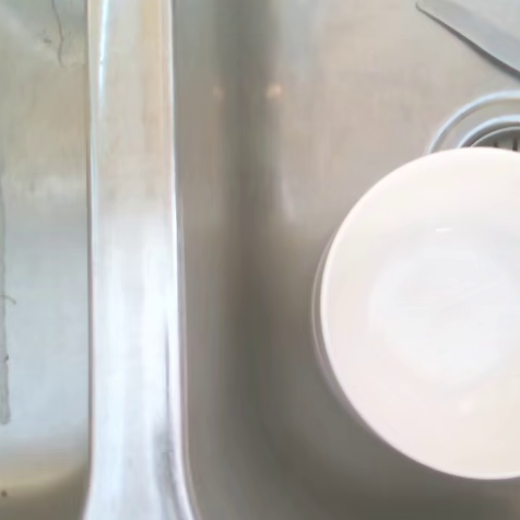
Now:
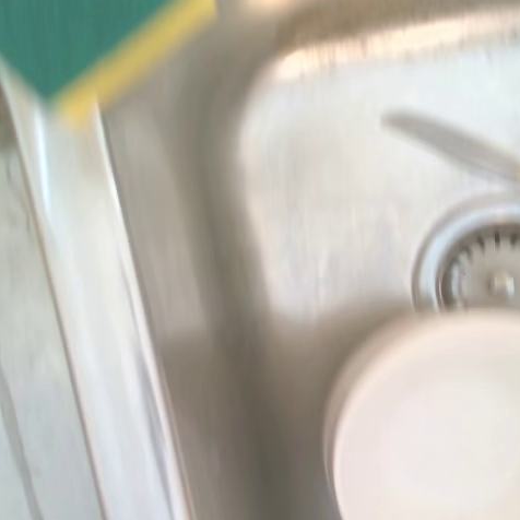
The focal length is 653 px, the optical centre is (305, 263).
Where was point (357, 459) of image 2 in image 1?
[349, 277]
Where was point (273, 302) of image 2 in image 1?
[284, 166]
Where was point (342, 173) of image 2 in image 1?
[372, 51]
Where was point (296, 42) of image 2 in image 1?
out of view
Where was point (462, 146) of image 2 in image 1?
[492, 43]
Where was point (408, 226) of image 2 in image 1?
[428, 113]
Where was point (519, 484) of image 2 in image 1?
[510, 345]
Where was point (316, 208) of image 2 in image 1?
[341, 80]
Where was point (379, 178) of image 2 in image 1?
[407, 62]
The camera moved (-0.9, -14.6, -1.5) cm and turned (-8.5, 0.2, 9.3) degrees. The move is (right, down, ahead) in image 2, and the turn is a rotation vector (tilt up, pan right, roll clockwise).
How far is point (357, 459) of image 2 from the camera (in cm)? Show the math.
Match in image 1: (349, 277)
Lens distortion: small
Without the rotation = (349, 277) rotated by (8.5, -0.2, -9.3) degrees = (341, 173)
Parallax in y = 173 - 459 = -286 px
Pixels from centre = 173 - 263 = -90 px
Depth = (focal length × move down - pixels from centre × move ahead) / parallax = (653 × (-14.6) - (-90) × (-1.5)) / (-286) = (-9533.8 - 135) / (-286) = -9668.8 / (-286) = 33.8 cm
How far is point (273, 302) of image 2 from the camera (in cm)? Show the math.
Match in image 1: (284, 166)
Lens distortion: small
Without the rotation = (284, 166) rotated by (8.5, -0.2, -9.3) degrees = (257, 70)
Parallax in y = 70 - 302 = -232 px
Pixels from centre = 70 - 263 = -193 px
Depth = (focal length × move down - pixels from centre × move ahead) / parallax = (653 × (-14.6) - (-193) × (-1.5)) / (-232) = (-9533.8 - 289.5) / (-232) = -9823.3 / (-232) = 42.3 cm
